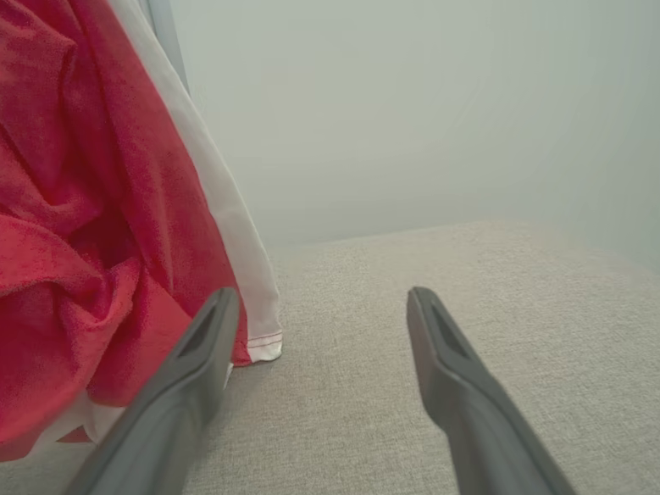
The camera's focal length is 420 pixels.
In the comparison between the point at <392, 451> and the point at <371, 36>, the closer to the camera is the point at <392, 451>.
In the comparison between the point at <502, 168> and the point at <185, 67>, the closer to the camera is the point at <185, 67>.
In the comparison between the point at <444, 346> and the point at <285, 79>, the closer to the camera is the point at <444, 346>.
The direct distance between the point at <392, 451> and the point at <358, 74> works out to 61 centimetres.
The estimated depth of the point at <358, 74> from the camera is 69 centimetres.
The point at <371, 36> and the point at <502, 168> are 32 centimetres apart.
